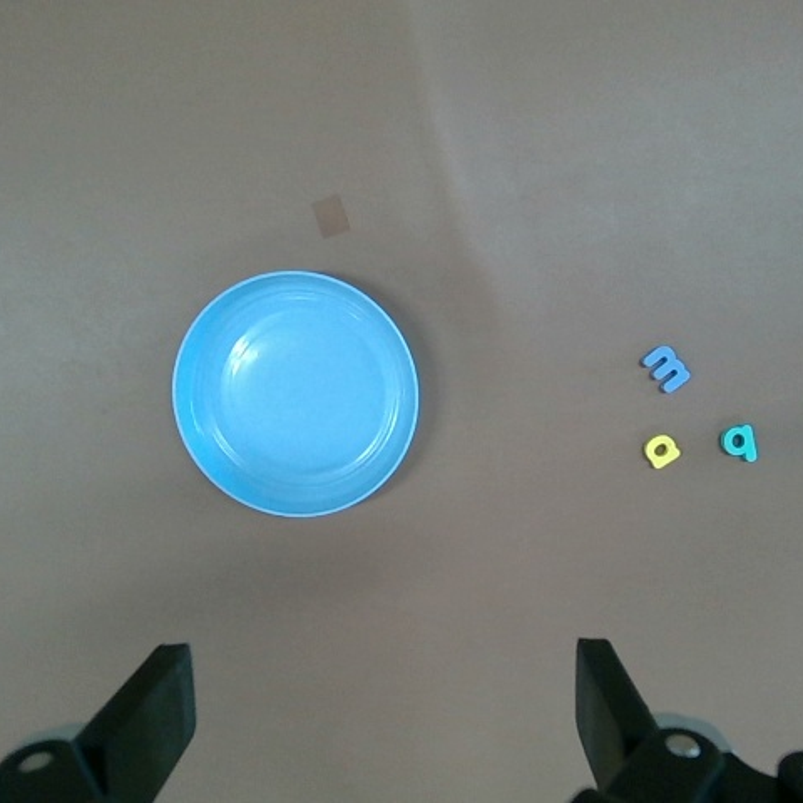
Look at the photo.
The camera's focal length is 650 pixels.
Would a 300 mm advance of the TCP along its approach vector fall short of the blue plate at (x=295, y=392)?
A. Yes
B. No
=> A.
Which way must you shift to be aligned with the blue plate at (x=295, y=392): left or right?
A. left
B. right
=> A.
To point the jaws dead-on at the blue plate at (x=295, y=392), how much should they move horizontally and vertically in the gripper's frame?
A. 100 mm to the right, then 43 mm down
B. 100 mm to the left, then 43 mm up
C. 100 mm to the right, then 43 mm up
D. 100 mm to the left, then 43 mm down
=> B.
